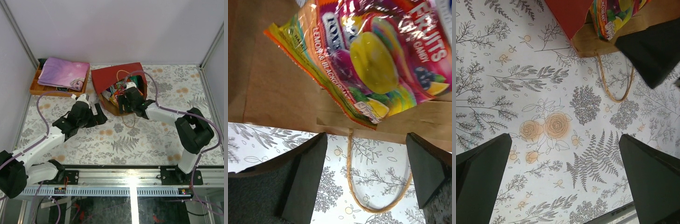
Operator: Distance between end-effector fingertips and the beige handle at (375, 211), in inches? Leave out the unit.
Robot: 4.6
